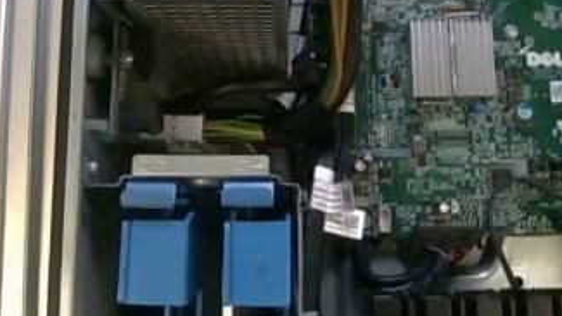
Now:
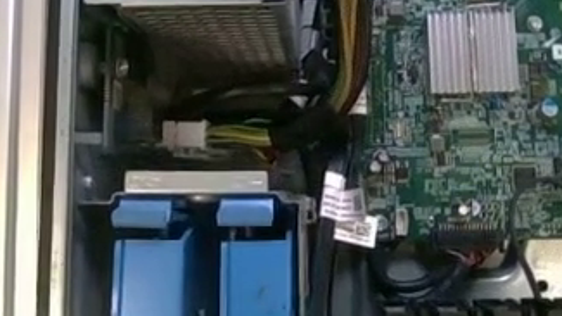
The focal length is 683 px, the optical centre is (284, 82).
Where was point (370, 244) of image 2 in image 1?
[358, 236]
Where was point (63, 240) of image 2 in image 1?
[73, 219]
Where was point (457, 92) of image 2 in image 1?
[438, 96]
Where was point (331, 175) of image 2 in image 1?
[320, 169]
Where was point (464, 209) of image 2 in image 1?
[444, 208]
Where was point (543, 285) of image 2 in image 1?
[520, 280]
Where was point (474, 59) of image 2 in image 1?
[454, 65]
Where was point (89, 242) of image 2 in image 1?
[91, 225]
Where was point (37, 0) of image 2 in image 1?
[29, 3]
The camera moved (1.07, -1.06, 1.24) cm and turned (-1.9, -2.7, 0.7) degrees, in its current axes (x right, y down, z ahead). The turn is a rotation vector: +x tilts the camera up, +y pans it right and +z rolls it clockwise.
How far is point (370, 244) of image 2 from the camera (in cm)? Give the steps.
Same point in image 1: (358, 236)
Lens distortion: small
With the camera's turn undone = (358, 236) rotated by (1.9, 2.7, -0.7) degrees = (392, 212)
Parallax in y = 212 - 244 = -32 px
Pixels from centre = 212 - 82 = 130 px
Depth = (focal length * move down - pixels from centre * move ahead) / parallax = (683 * (-1.06) - 130 * 1.24) / (-32) = (-723.98 - 161.2) / (-32) = -885.18 / (-32) = 27.7 cm
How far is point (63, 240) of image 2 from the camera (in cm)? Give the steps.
Same point in image 1: (73, 219)
Lens distortion: small
With the camera's turn undone = (73, 219) rotated by (1.9, 2.7, -0.7) degrees = (110, 196)
Parallax in x = 110 - 63 = 47 px
Pixels from centre = 110 - 284 = -174 px
Depth = (focal length * move right - pixels from centre * move ahead) / parallax = (683 * 1.07 - (-174) * 1.24) / 47 = (730.81 - (-215.76)) / 47 = 946.57 / 47 = 20.1 cm
